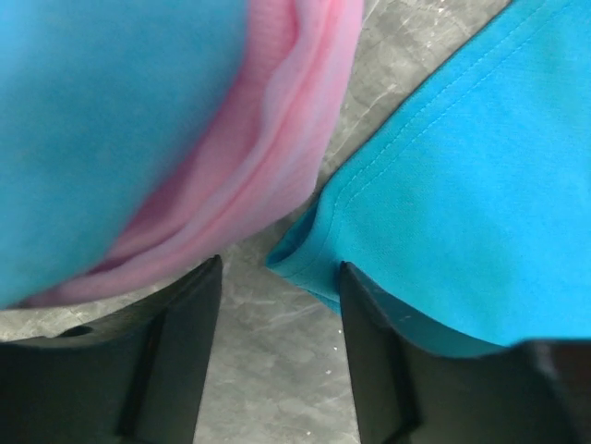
Q1. What's the length of the vector from point (457,265) to point (282,364) in cm?
A1. around 10.4 cm

Q2. What's the length of the vector from point (522,59) to point (452,138) in cm?
A2. around 4.4 cm

Q3. What's the length of the vector from point (31,321) to point (499,112) in cm?
A3. around 22.1 cm

Q4. What's the z-distance of point (400,66) from the camera in cm?
A4. around 14.6 cm

Q5. Check whether point (31,321) lies at a greater depth than point (282,364). Yes or no?
A5. no

Q6. how far away is point (522,59) from the camera in this shot
(in cm)
A6. around 15.6 cm

